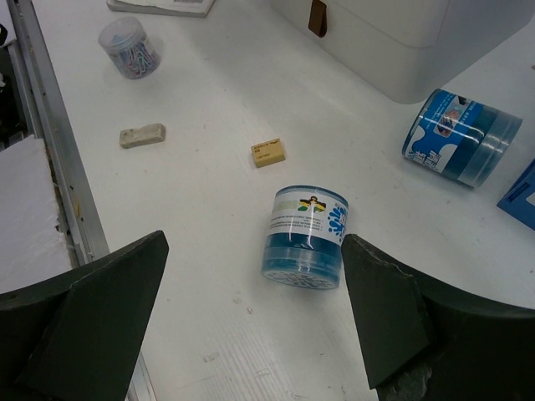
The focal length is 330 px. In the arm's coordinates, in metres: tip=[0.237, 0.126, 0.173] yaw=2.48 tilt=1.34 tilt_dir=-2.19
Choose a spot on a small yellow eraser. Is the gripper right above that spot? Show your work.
Small yellow eraser: pixel (268, 152)
Going straight down, the gripper lands at: (292, 301)
Gap right in the image ≈ -0.020 m
Gap up in the image ≈ 0.151 m
Image right, in the arm's axes = (cos(yaw), sin(yaw)) = (cos(2.48), sin(2.48)) = (-0.789, 0.614)
Image up, in the arm's axes = (-sin(yaw), cos(yaw)) = (-0.614, -0.789)
Move = gap right · image right + gap up · image up = -0.020 · (-0.789, 0.614) + 0.151 · (-0.614, -0.789) = (-0.077, -0.131) m
New position = tip + move = (0.237, 0.126) + (-0.077, -0.131) = (0.160, -0.005) m
Distance to move = √((-0.077)² + (-0.131)²) = 0.152 m
Lined up (within 0.02 m)? 0.152 ≥ 0.02, so no
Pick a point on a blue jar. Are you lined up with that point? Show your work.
Blue jar: pixel (309, 215)
Going straight down, the gripper lands at: (292, 301)
Gap right in the image ≈ 0.022 m
Gap up in the image ≈ 0.053 m
Image right, in the arm's axes = (cos(yaw), sin(yaw)) = (cos(2.48), sin(2.48)) = (-0.789, 0.614)
Image up, in the arm's axes = (-sin(yaw), cos(yaw)) = (-0.614, -0.789)
Move = gap right · image right + gap up · image up = 0.022 · (-0.789, 0.614) + 0.053 · (-0.614, -0.789) = (-0.050, -0.028) m
New position = tip + move = (0.237, 0.126) + (-0.050, -0.028) = (0.187, 0.098) m
Distance to move = √((-0.050)² + (-0.028)²) = 0.057 m
Lined up (within 0.02 m)? 0.057 ≥ 0.02, so no
